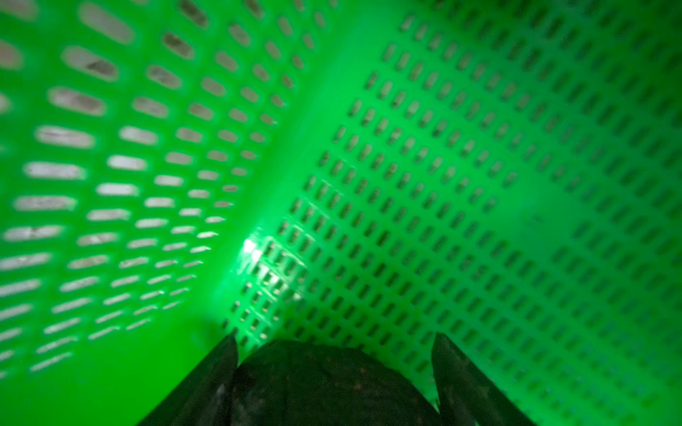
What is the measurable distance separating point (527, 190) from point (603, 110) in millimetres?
35

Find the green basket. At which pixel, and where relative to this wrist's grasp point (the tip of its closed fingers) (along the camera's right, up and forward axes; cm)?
(480, 185), offset (5.8, 6.0, -0.1)

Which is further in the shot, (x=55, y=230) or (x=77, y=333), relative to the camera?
(x=77, y=333)

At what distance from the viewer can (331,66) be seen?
0.090m

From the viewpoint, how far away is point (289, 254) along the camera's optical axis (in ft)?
0.353

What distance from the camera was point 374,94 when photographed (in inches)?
3.71

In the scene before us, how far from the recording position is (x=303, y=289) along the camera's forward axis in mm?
108

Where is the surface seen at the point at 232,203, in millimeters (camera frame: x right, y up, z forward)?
(-41, 3, 95)

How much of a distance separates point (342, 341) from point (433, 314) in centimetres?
4.2

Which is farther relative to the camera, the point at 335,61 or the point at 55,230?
the point at 335,61

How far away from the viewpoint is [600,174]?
0.286 ft

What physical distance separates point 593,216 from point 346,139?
0.097 m

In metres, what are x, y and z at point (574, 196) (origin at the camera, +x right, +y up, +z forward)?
(0.090, 0.005, 0.089)

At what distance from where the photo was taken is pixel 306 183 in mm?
102

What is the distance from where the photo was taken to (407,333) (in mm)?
104

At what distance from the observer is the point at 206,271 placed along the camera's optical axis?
10.5 centimetres

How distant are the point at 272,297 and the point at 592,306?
13.1cm

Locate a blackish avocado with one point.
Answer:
(325, 384)

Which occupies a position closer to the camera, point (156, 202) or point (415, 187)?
point (156, 202)
